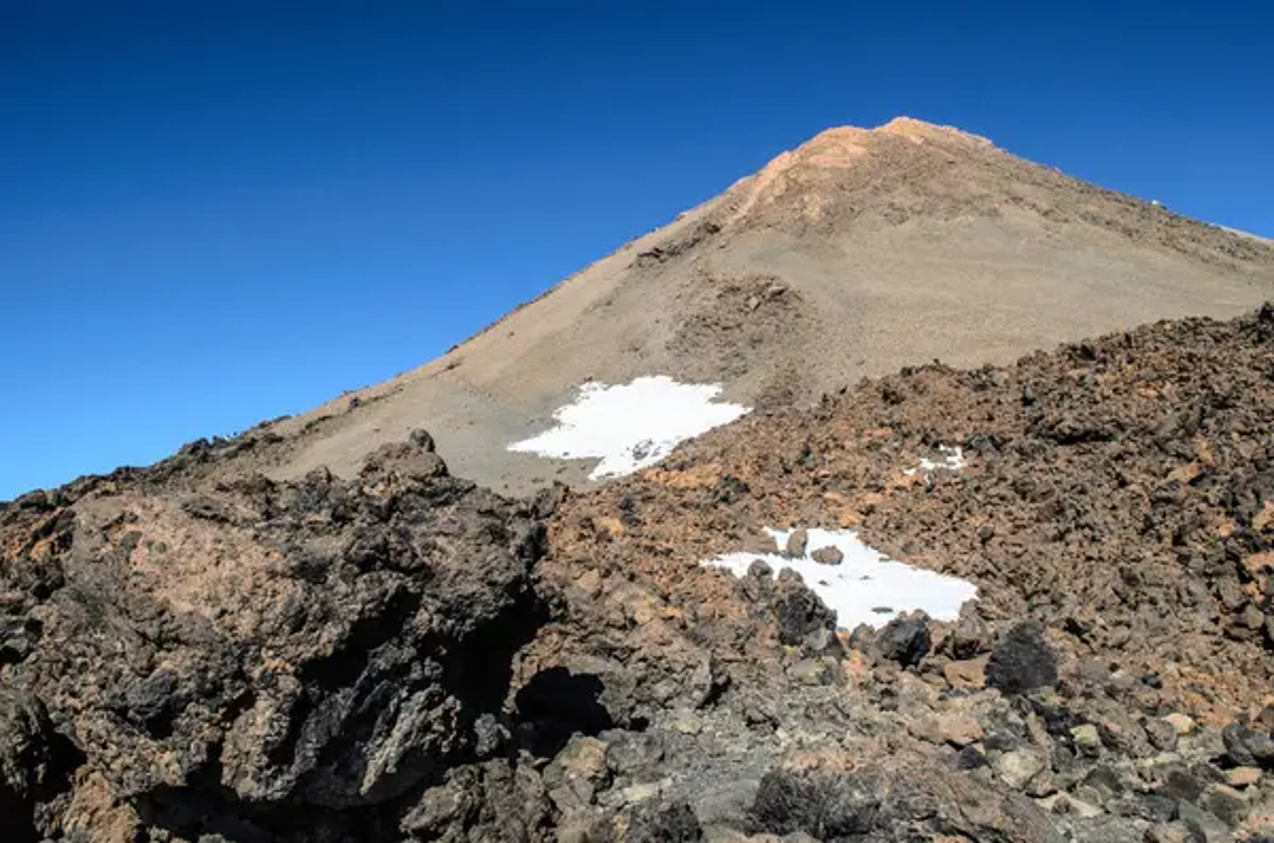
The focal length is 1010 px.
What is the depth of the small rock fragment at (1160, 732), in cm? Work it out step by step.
Edge pixels: (1145, 734), (1179, 734)
True span ≈ 27.3 cm
Span in the image = 1179 - 1145 = 34 px
Distance from the camera = focal length × true span / span in the image = 1010 × 27.3 / 34 = 811.0 cm
